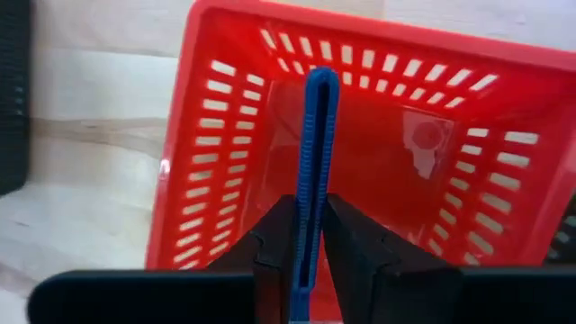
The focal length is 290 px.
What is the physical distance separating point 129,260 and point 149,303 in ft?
0.562

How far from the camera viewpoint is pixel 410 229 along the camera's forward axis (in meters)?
0.134

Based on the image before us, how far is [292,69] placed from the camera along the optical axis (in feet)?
0.419

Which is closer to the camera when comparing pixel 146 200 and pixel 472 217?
pixel 472 217

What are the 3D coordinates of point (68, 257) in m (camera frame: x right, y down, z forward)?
(-0.145, 0.065, 0.194)

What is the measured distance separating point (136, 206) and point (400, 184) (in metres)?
0.148

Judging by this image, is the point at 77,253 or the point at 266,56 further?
the point at 77,253

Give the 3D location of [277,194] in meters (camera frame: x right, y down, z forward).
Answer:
(-0.005, 0.017, 0.148)

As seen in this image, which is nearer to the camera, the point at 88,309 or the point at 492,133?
the point at 88,309

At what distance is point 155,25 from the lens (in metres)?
0.157

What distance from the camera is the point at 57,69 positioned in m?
0.178

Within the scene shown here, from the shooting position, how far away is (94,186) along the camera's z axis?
18.1cm

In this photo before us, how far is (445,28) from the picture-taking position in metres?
0.122

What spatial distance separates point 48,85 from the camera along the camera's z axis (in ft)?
0.595

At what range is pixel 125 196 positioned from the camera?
0.176 metres

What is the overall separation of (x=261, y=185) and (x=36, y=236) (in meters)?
0.171

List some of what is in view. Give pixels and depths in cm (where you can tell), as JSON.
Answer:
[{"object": "basket", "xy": [226, 135], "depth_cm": 13.1}, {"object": "thin blue razor", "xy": [315, 153]}]

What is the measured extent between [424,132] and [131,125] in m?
0.155
